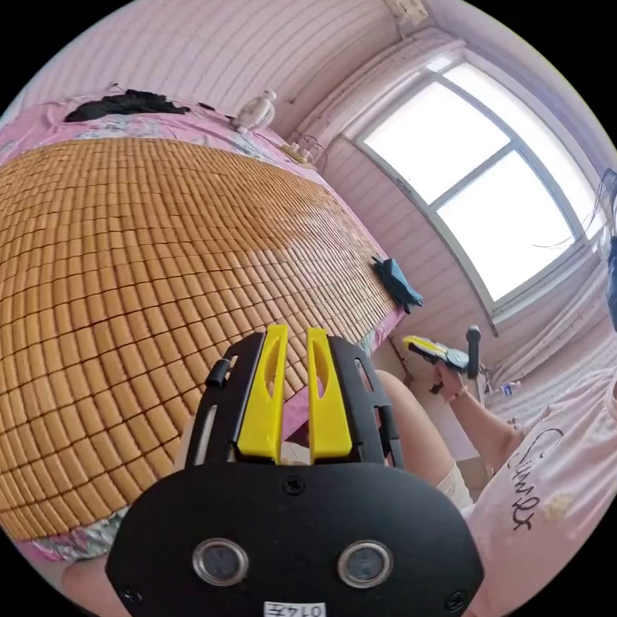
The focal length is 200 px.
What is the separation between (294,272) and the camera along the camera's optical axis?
486mm

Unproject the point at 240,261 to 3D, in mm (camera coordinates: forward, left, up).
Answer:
(389, 134, 96)

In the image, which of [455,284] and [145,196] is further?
[455,284]

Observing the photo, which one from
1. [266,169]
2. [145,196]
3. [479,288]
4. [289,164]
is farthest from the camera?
[479,288]

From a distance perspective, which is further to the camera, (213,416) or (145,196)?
(145,196)

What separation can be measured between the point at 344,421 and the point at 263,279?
365mm

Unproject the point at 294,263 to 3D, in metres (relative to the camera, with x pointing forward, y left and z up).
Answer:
(0.508, 0.035, 0.112)

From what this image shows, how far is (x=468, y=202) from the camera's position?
141.5 centimetres

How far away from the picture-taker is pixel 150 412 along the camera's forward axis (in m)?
0.165

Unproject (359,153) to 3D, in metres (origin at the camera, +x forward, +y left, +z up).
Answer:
(1.692, -0.514, 1.550)

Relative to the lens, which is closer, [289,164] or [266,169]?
[266,169]

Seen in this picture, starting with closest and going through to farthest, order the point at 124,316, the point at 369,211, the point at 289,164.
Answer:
the point at 124,316 < the point at 289,164 < the point at 369,211

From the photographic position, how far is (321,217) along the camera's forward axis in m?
0.843

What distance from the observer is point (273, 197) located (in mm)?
665

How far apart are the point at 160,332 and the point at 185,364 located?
0.055 meters

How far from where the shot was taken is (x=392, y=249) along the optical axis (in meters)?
1.782

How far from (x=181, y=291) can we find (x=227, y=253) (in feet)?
0.451

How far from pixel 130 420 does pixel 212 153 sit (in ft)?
2.766

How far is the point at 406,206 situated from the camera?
161.2 centimetres

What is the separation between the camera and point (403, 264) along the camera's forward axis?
175.0 cm

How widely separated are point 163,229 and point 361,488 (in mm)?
430

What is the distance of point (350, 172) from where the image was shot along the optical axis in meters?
1.801

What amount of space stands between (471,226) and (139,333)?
2254 millimetres
